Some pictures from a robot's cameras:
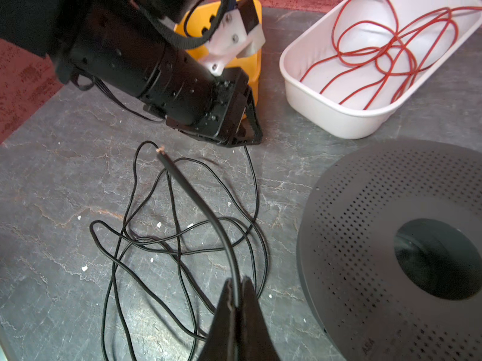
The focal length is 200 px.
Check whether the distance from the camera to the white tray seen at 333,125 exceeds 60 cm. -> no
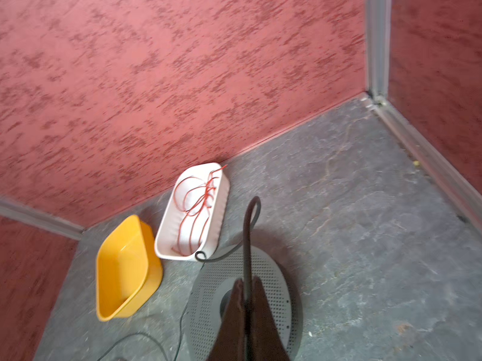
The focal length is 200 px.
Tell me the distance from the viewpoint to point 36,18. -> Its depth is about 35.9 cm.
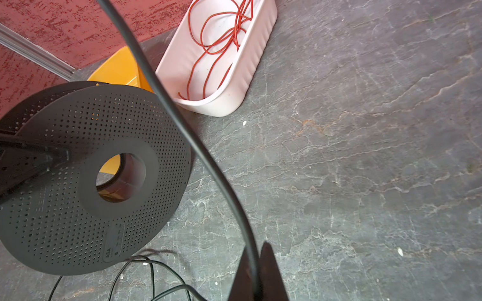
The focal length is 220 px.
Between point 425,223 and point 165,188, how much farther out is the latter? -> Around 12.3 cm deeper.
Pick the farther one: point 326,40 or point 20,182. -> point 326,40
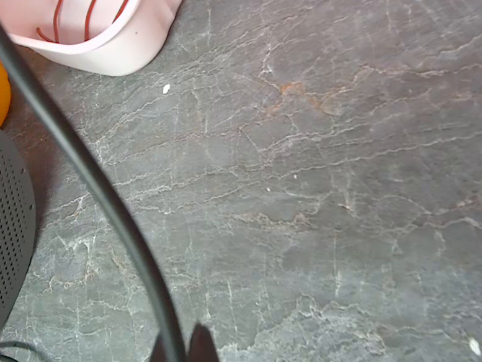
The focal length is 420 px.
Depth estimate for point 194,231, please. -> I'd estimate 28.4 cm.
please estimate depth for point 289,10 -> It's about 30.3 cm away.
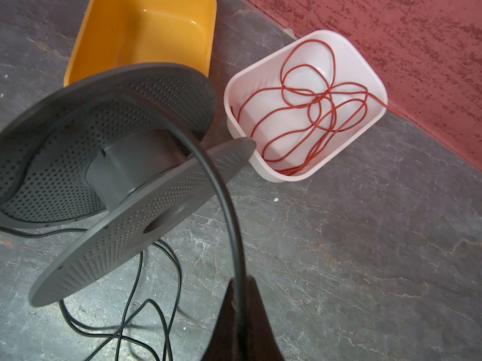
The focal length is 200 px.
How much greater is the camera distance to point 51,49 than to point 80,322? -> About 6.3 cm.
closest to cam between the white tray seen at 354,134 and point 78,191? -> Point 78,191 is the nearer one.
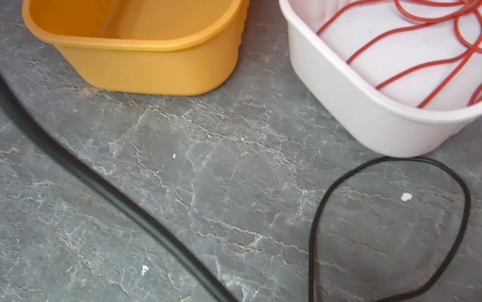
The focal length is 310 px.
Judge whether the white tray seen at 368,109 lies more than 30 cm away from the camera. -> no
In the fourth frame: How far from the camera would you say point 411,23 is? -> Close to 27.4 cm.
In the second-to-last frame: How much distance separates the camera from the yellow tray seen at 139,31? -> I'd say 33.4 cm.
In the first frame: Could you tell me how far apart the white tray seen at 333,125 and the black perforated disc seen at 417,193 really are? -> Best guess: 12.2 cm.
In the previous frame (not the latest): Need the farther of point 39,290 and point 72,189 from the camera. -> It would be point 72,189.
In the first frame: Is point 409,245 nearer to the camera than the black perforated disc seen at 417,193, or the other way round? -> The black perforated disc seen at 417,193 sits closer.
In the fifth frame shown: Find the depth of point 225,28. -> About 37.2 cm.
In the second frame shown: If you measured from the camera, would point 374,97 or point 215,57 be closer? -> Point 215,57.
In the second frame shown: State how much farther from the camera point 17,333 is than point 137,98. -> 17.4 cm.
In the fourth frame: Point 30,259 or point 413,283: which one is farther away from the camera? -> It's point 30,259.
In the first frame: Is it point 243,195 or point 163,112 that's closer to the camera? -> Point 163,112 sits closer.
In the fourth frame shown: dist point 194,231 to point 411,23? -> Roughly 18.6 cm in a straight line.
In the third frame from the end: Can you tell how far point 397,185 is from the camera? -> About 25.5 cm from the camera.
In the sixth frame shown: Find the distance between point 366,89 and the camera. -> Estimated at 17.3 cm.
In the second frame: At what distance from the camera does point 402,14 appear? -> Its depth is about 35.7 cm.
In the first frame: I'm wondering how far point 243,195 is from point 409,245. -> Somewhere around 18.8 cm.
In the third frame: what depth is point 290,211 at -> I'd estimate 25.9 cm.
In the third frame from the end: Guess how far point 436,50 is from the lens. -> Somewhere near 26.6 cm.
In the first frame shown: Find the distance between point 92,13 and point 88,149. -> I'd say 33.2 cm.
